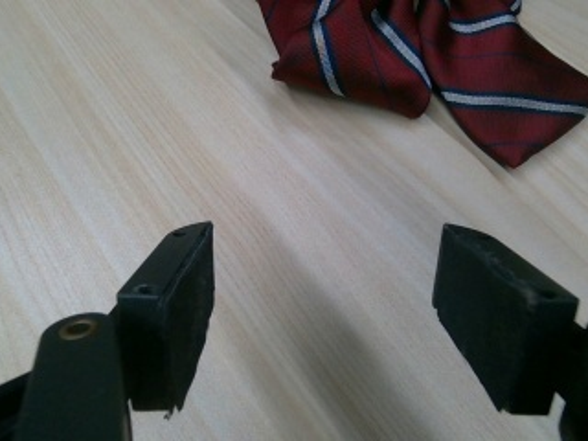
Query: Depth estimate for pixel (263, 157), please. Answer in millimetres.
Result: 167
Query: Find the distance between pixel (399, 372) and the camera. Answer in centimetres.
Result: 13.9
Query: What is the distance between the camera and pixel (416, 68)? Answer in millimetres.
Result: 162
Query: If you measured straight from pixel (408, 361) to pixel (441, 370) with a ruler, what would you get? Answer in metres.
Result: 0.012
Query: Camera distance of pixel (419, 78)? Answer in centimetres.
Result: 16.2
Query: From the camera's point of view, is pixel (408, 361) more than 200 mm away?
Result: no
